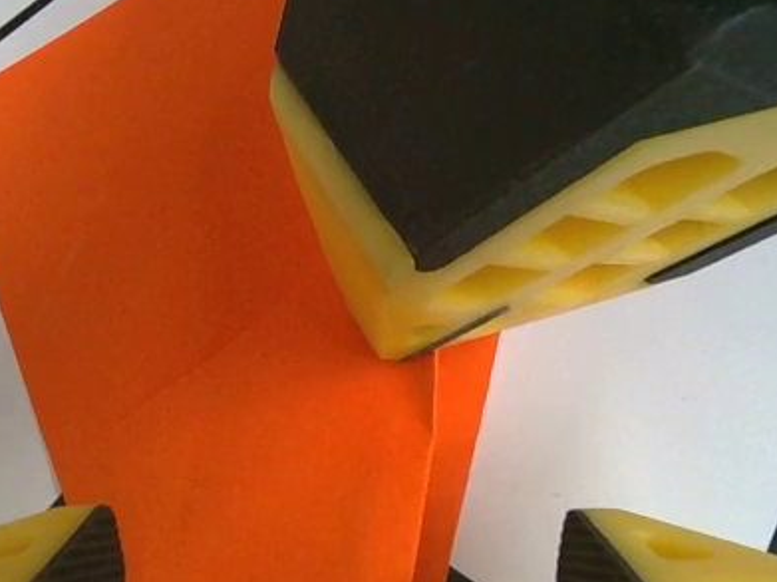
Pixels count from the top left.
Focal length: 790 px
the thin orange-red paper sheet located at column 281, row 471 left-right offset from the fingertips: 1.0 centimeters left
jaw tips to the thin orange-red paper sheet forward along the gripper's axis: 3.4 centimeters
